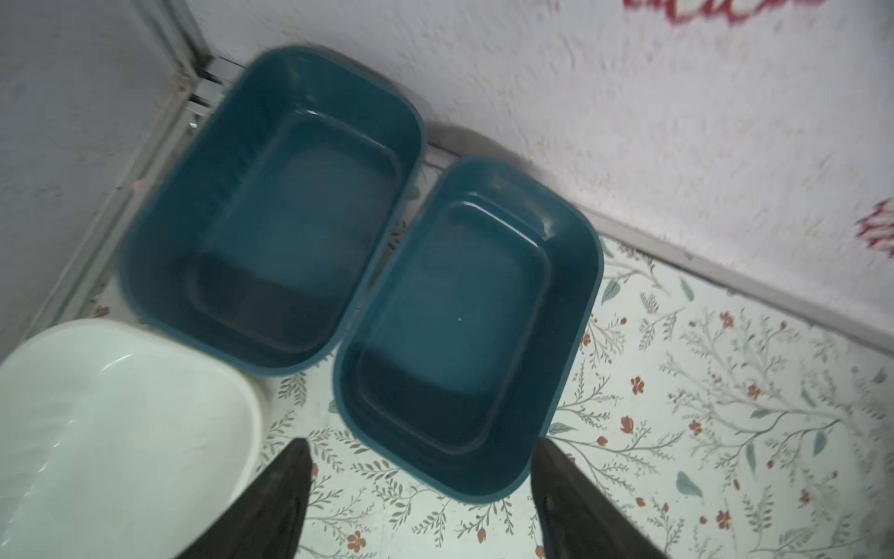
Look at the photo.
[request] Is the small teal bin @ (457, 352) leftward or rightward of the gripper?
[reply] Right.
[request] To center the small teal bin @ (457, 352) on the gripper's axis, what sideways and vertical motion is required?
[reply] Right: 3.2 cm and down: 11.2 cm.
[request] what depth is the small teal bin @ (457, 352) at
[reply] About 30.6 cm.
